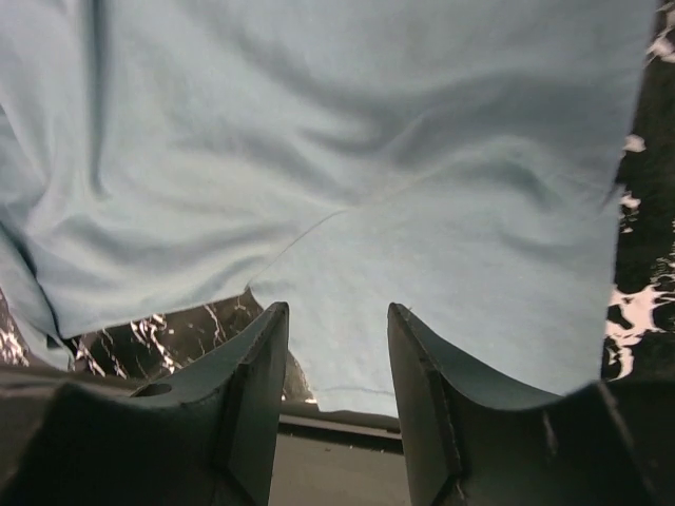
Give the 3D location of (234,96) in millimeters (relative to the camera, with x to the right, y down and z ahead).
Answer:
(-61, -91, 233)

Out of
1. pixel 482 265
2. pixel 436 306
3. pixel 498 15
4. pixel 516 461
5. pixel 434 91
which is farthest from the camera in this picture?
pixel 436 306

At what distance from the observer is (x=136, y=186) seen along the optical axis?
0.958 feet

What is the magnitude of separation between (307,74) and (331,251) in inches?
4.03

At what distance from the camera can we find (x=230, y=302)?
0.313 m

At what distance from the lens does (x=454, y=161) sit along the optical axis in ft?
0.675

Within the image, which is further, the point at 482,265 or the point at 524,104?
the point at 482,265

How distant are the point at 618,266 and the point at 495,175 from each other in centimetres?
7.5

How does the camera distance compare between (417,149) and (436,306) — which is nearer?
(417,149)

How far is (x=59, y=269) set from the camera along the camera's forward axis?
377 millimetres

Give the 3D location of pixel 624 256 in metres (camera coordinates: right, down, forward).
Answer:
(0.136, 0.000, 0.197)

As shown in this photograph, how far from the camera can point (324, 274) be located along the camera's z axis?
0.268m

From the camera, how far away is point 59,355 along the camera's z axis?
0.453 metres

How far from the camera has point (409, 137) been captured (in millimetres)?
208

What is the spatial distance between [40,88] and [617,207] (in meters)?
0.362

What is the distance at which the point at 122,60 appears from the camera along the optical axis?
0.816 feet

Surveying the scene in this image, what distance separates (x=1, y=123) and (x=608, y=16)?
0.397m

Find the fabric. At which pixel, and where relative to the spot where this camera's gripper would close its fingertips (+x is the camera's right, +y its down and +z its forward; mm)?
(348, 159), offset (5, -73, 76)
